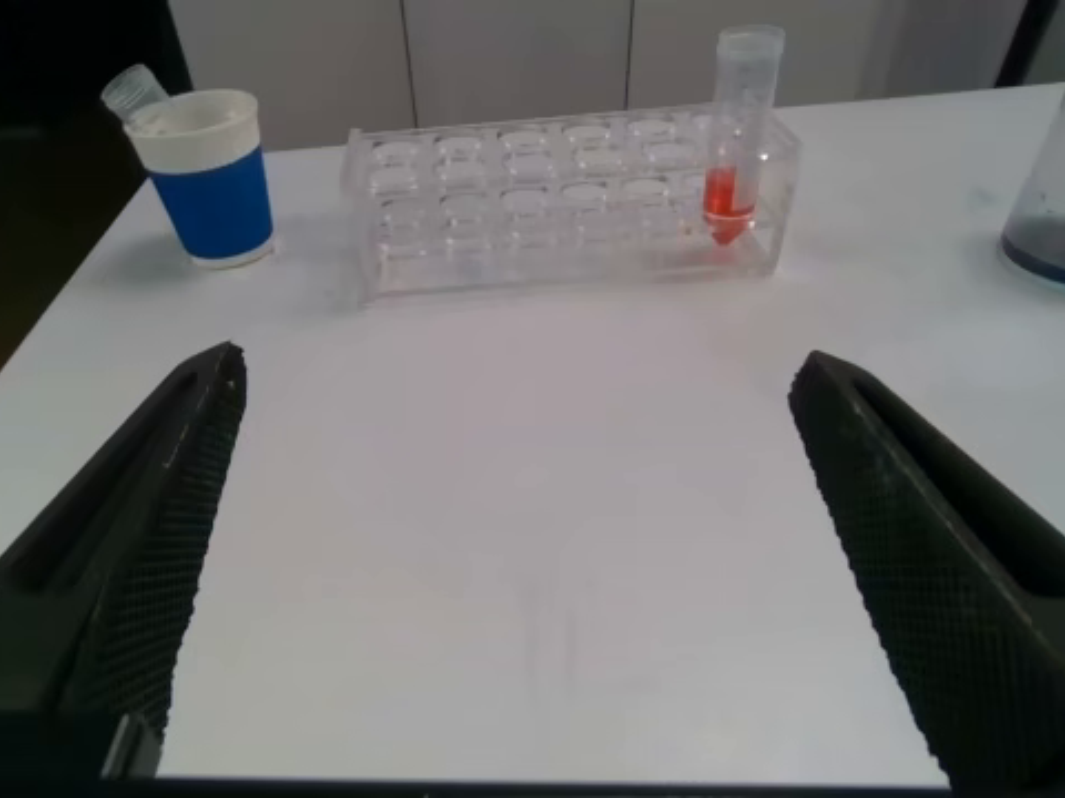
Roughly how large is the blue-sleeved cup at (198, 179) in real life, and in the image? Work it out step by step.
Real size ≈ 11.0 cm
Edges: (187, 93), (210, 266)
Apparent size = √((210 - 187)² + (266 - 93)²) = 175 px
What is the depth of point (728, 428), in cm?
31.7
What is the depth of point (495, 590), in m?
0.265
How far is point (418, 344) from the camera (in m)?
0.384
